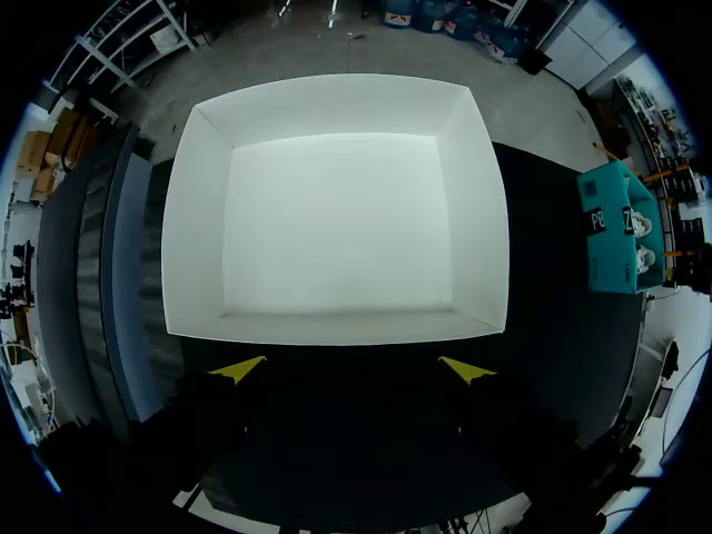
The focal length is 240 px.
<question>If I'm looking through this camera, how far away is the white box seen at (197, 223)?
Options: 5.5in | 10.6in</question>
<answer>10.6in</answer>
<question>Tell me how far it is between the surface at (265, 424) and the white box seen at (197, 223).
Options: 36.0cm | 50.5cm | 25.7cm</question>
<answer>36.0cm</answer>
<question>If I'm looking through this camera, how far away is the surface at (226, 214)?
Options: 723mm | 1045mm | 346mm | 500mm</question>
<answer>346mm</answer>
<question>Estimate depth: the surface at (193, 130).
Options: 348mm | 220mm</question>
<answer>220mm</answer>
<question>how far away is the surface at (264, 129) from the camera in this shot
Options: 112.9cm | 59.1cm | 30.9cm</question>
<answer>30.9cm</answer>
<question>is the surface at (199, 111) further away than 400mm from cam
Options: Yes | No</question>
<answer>No</answer>
